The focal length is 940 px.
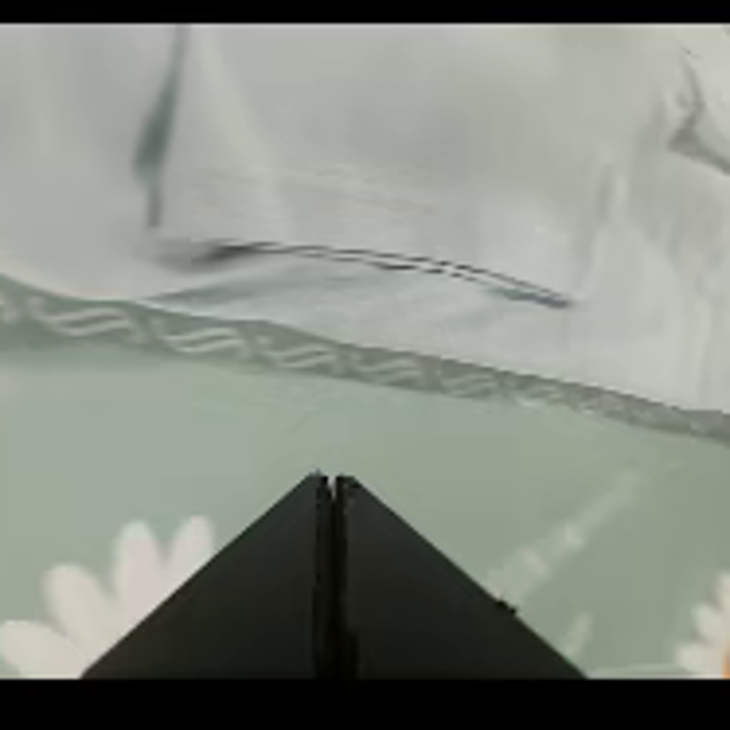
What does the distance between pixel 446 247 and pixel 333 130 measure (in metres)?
0.06

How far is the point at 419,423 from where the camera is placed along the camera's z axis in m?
0.32

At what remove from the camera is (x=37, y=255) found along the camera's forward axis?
24.4 centimetres

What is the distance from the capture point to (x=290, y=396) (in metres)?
0.29

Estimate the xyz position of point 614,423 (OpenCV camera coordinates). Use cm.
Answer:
(10.0, 2.3, 37.7)

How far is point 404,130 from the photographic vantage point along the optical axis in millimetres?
298

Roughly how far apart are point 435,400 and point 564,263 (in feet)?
0.24

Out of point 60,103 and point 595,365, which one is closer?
point 60,103

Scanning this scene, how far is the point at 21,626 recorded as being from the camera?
25.6cm

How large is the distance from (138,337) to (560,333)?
16.3cm

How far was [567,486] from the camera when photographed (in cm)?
36.8

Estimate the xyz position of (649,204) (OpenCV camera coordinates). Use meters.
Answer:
(0.111, -0.062, 0.366)

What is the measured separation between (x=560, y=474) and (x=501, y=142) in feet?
0.43

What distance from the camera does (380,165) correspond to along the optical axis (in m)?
0.30

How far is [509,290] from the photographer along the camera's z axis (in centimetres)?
33.4

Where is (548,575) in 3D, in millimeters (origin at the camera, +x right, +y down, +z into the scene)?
(72, 83, 371)

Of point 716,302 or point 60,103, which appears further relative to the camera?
point 716,302

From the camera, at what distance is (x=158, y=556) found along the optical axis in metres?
0.28

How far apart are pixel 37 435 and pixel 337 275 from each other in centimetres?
10.2

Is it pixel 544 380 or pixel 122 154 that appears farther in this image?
pixel 544 380

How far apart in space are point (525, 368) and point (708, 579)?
162 mm
